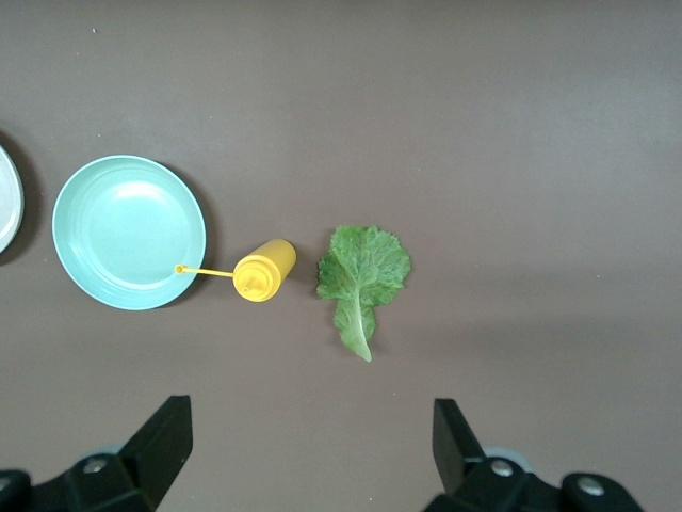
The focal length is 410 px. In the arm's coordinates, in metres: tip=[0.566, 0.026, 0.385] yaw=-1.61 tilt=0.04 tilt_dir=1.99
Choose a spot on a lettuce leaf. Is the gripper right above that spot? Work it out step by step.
Lettuce leaf: at (366, 266)
Spot straight below the gripper: (342, 266)
Error right in the picture ≈ 0.030 m
Error up in the picture ≈ 0.000 m
Picture right, in the arm's axes = (cos(yaw), sin(yaw)) = (cos(-1.61), sin(-1.61)) = (-0.039, -0.999)
Picture up, in the arm's axes = (-sin(yaw), cos(yaw)) = (0.999, -0.039)
Move = error right × picture right + error up × picture up = 0.030 × (-0.039, -0.999) + 0.000 × (0.999, -0.039) = (-0.001, -0.030) m
Goal = tip + move = (0.566, 0.026) + (-0.001, -0.030) = (0.565, -0.004) m
Distance to move = √((-0.001)² + (-0.030)²) = 0.030 m
Lined up (within 0.02 m)? 0.030 ≥ 0.02, so no
